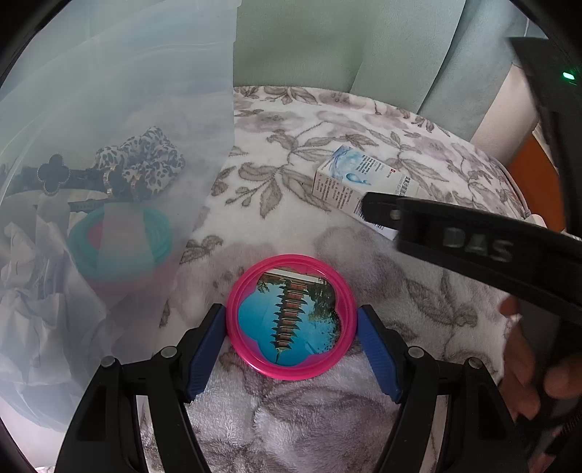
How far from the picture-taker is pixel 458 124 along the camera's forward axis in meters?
0.245

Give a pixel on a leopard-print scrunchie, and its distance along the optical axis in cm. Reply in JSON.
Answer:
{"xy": [146, 160], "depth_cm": 7.6}

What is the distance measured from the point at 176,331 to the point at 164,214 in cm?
6.5

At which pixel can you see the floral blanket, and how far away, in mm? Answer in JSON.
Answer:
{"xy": [291, 127], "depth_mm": 213}

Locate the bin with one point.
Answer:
[109, 109]

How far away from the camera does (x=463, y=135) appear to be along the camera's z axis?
26.2cm

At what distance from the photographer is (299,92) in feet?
0.836

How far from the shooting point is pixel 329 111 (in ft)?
0.792

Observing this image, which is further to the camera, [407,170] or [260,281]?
[407,170]

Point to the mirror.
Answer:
(291,317)

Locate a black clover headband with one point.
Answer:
(58, 178)

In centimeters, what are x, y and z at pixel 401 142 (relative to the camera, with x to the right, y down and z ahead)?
(13.3, -12.8, 21.9)

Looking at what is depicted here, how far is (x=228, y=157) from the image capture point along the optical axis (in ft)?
0.604

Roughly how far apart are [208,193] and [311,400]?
15.4cm

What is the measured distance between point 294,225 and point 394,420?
0.138m

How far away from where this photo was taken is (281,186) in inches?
6.55

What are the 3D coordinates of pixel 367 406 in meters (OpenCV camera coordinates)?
(0.041, 0.083, 0.092)

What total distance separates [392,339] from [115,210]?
0.404ft

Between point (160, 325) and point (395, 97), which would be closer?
point (160, 325)

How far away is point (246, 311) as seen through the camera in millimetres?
115

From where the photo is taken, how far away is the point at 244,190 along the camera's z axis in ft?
0.534

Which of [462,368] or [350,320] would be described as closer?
[462,368]
